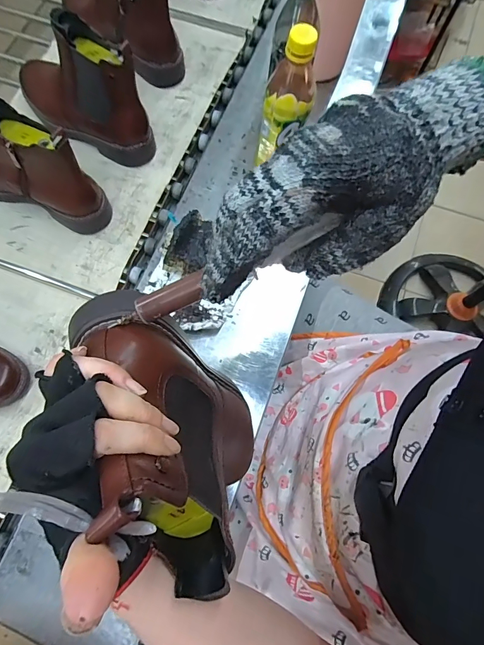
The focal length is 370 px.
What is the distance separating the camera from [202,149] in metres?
0.66

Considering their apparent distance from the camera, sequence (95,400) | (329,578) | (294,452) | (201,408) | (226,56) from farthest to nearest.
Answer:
(226,56) → (294,452) → (329,578) → (201,408) → (95,400)

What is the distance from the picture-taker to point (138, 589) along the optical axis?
210mm

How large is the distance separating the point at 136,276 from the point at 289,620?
1.502 ft

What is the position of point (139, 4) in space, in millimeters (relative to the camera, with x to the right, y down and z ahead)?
(-159, -488, 579)

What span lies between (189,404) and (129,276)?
0.36 metres

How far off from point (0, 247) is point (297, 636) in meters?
0.63

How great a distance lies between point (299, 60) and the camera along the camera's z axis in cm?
41.5

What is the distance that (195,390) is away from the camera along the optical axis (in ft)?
0.90

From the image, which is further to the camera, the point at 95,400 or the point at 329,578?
the point at 329,578

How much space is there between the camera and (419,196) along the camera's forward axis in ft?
0.67

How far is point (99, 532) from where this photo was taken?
14.4cm

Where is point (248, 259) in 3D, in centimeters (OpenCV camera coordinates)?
(0.3, -3.4, 20.3)

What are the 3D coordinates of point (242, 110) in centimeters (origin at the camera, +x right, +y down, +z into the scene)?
(0.0, -35.3, 63.2)

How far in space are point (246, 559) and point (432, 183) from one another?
1.463ft

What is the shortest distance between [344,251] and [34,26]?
34.29 inches

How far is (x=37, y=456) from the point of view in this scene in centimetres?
16.4

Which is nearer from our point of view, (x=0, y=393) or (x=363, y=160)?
(x=363, y=160)

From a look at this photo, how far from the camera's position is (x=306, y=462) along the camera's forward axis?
1.291ft

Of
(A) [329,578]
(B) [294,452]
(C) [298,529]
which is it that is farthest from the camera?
(B) [294,452]

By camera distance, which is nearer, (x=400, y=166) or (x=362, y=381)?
(x=400, y=166)

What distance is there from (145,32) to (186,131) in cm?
15.5

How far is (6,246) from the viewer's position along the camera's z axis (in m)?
0.57
